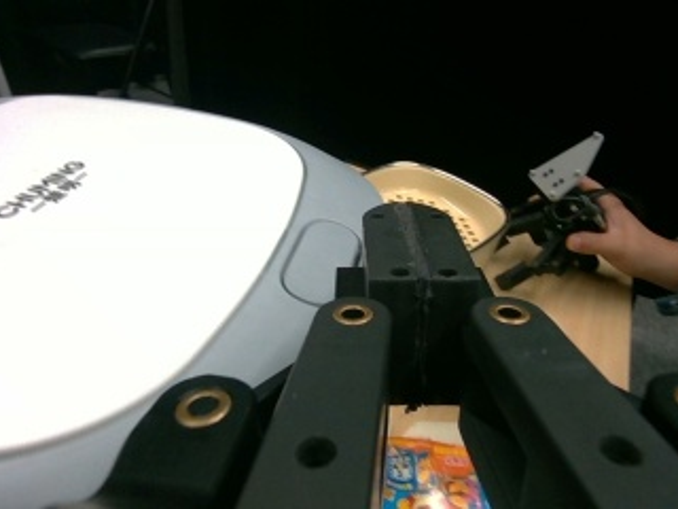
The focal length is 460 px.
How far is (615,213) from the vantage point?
18.75 inches

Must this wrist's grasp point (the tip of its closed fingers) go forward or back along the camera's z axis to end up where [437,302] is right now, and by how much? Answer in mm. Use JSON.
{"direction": "back", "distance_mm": 22}

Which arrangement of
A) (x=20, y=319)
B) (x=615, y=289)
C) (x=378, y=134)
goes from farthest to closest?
(x=378, y=134) > (x=615, y=289) > (x=20, y=319)

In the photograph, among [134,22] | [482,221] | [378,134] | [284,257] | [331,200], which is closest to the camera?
[284,257]

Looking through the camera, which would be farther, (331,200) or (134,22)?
(134,22)

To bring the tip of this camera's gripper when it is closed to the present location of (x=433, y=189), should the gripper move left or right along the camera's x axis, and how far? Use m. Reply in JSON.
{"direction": "right", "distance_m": 0.080}

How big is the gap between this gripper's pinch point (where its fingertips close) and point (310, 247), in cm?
5.2

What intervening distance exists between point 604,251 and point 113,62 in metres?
1.894

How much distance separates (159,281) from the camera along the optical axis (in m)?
0.137

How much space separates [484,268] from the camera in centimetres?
55.7

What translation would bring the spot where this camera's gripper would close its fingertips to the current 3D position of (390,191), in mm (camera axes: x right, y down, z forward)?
(36, -66, 356)

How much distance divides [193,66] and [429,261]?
1517 mm

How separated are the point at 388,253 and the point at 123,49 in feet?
6.511

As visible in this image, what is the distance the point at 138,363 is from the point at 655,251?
1.743ft

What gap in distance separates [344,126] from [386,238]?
1.194 metres

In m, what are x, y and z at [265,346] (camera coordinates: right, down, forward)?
(-0.019, 0.025, 0.125)

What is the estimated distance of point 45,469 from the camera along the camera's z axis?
0.321 feet

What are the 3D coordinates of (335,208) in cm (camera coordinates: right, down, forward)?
(-0.1, -1.7, 17.4)

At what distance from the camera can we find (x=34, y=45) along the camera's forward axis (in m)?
1.814

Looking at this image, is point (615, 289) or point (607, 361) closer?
point (607, 361)

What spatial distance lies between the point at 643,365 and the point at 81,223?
5.100 ft

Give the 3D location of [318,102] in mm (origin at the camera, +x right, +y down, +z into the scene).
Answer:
(-53, -421, 1283)

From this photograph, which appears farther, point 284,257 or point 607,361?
point 607,361

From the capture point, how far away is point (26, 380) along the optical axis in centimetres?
11.1

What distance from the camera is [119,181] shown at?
0.567 ft

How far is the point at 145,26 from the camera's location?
1.699 metres

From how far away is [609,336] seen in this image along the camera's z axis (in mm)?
484
